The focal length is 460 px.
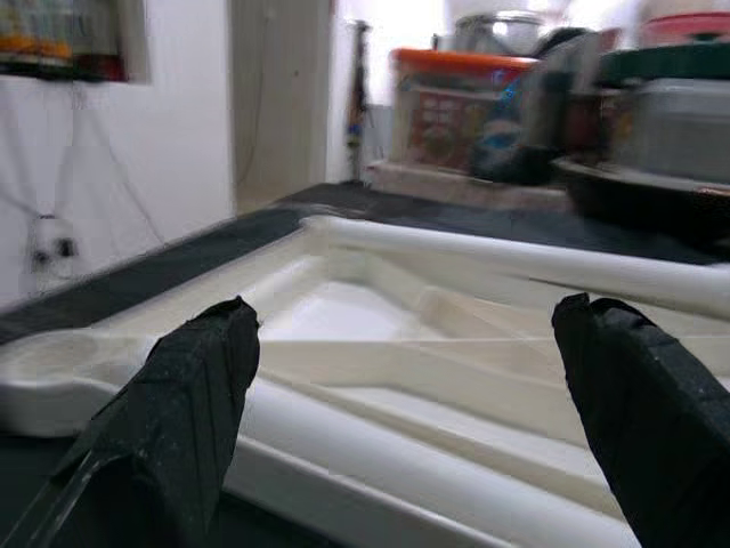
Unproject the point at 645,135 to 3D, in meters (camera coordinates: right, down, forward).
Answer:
(0.415, -0.200, 0.688)

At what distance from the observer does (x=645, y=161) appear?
2.251 ft

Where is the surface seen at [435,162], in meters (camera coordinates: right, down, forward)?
(0.161, -0.252, 1.095)

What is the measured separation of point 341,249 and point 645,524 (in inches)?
15.40

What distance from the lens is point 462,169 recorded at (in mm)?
1077

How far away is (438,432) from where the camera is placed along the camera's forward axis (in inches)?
8.30

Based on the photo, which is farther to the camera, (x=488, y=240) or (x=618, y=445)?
(x=488, y=240)

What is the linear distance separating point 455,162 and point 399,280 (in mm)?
734

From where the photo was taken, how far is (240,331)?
0.09 m

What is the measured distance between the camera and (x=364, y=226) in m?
0.45

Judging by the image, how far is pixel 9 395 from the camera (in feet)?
0.76

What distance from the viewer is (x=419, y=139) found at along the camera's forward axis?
1.09 metres

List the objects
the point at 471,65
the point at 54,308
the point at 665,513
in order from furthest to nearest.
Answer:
1. the point at 471,65
2. the point at 54,308
3. the point at 665,513

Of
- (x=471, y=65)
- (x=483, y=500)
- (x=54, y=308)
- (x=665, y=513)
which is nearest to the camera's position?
(x=665, y=513)

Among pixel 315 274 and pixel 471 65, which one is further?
pixel 471 65

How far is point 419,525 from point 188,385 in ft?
0.45

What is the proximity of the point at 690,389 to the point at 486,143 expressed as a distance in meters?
1.03

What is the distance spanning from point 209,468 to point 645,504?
0.07 m

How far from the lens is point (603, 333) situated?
83mm

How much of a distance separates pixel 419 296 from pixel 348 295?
6.6cm

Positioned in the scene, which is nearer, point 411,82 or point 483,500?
point 483,500

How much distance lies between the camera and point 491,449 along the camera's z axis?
0.20 metres

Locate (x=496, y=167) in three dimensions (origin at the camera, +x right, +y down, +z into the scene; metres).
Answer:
(0.289, -0.227, 1.031)
